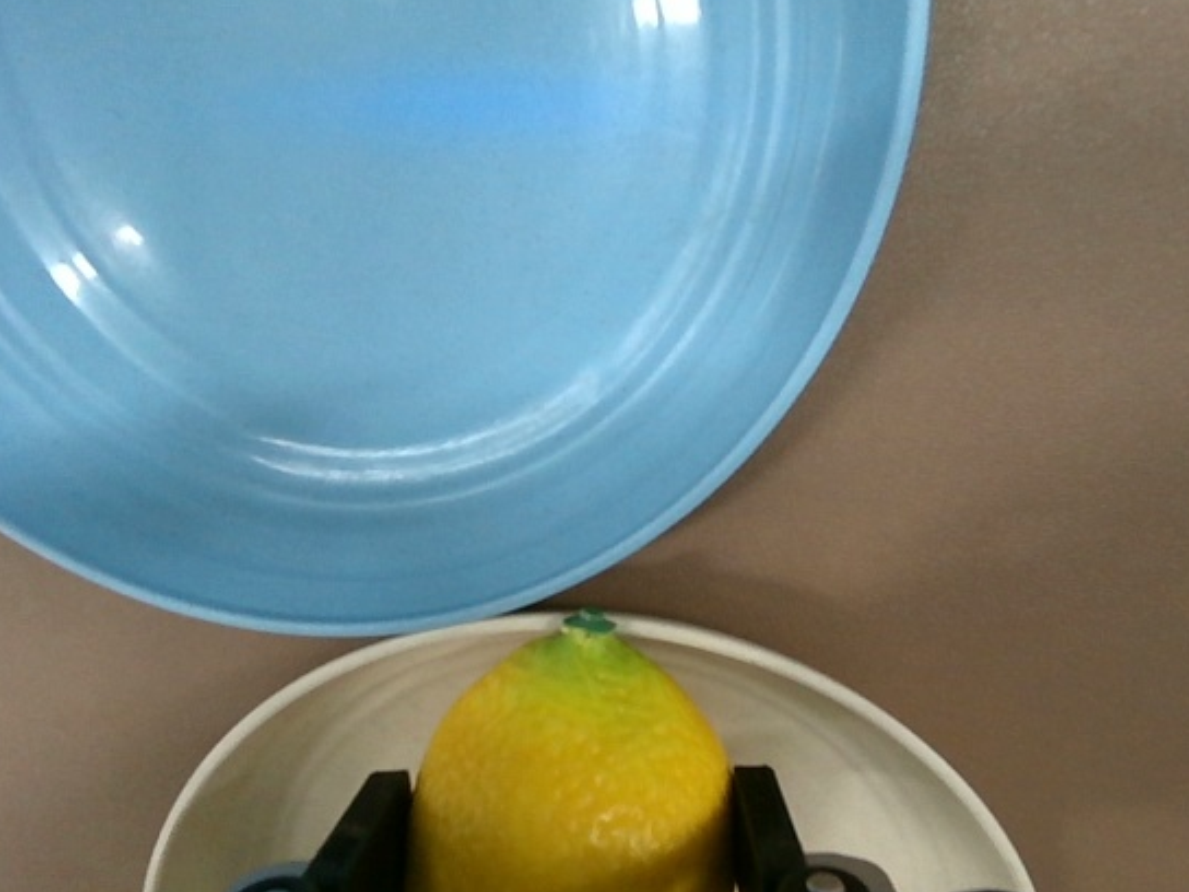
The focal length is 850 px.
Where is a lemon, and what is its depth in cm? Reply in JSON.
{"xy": [571, 882], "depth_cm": 13.0}
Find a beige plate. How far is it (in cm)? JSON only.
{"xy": [868, 790], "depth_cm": 17.6}
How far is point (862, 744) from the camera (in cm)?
17.0
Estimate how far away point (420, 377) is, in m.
0.158
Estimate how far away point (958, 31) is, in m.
0.142
